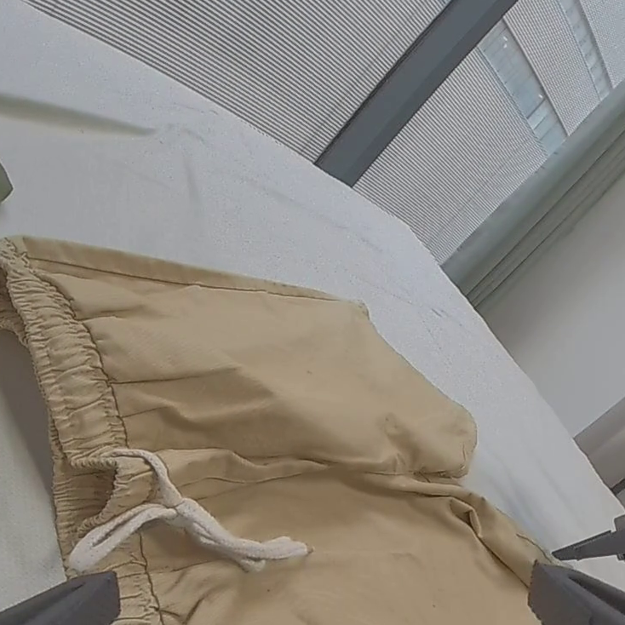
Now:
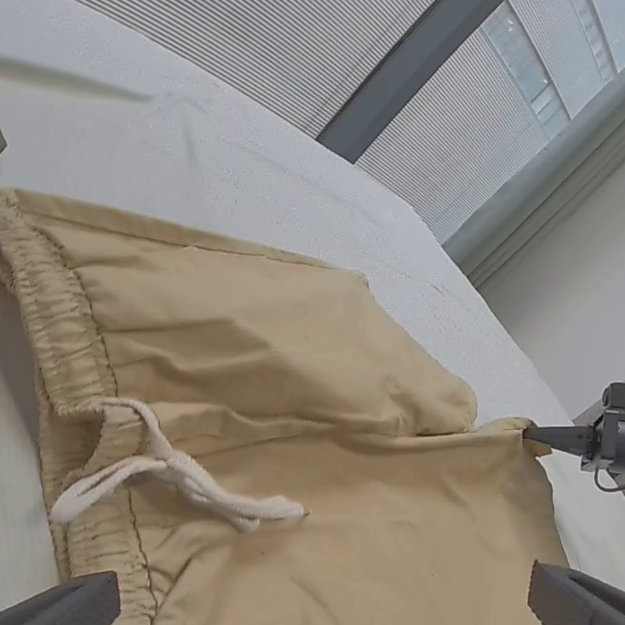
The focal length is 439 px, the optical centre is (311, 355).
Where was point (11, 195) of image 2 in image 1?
[19, 244]
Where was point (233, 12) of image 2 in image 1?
[232, 38]
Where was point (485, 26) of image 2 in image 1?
[482, 45]
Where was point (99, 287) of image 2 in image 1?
[108, 340]
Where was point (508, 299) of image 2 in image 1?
[509, 317]
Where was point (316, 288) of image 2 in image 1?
[317, 320]
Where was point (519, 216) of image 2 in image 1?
[518, 234]
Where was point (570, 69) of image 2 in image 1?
[566, 84]
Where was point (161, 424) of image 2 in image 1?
[170, 472]
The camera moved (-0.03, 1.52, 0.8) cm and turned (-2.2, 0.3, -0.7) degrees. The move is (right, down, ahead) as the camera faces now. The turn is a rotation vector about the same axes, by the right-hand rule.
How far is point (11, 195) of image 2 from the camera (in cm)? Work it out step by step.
In image 1: (19, 244)
Lens distortion: too large to triangulate
Depth by eye ≈ 20.4 cm
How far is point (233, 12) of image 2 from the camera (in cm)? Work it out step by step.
In image 1: (232, 38)
Lens distortion: too large to triangulate
Depth by eye ≈ 99.4 cm
